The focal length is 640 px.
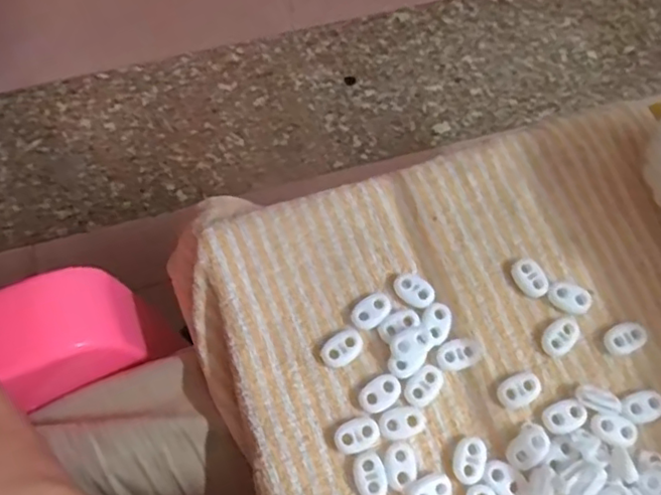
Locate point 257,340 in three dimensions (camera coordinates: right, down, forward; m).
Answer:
(-0.038, 0.048, 0.331)

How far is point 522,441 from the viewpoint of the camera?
31.3 cm

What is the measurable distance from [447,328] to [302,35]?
0.771m

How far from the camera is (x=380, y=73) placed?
0.988 m

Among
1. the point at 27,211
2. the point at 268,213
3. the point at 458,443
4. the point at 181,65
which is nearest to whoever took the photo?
the point at 458,443

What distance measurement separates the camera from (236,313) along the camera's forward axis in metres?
0.335

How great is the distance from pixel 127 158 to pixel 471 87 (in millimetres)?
519

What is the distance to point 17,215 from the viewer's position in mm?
877

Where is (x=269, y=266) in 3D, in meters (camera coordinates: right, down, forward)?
(-0.033, 0.010, 0.346)

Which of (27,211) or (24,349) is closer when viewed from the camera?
(24,349)

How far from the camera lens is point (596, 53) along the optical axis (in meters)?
1.011

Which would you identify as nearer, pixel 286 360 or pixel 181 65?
pixel 286 360

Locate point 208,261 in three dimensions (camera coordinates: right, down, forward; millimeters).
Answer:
(-66, 7, 347)

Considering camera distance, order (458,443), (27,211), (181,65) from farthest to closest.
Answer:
(181,65), (27,211), (458,443)

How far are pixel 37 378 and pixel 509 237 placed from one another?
27.7 centimetres

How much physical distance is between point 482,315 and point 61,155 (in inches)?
29.12

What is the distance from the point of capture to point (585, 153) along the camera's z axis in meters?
0.373

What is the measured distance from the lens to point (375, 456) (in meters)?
0.311

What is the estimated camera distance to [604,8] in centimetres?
105.2

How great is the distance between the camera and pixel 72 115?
92.3cm

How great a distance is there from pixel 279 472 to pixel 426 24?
86.5cm

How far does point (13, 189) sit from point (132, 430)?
0.638 m

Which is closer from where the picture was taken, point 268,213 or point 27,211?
point 268,213
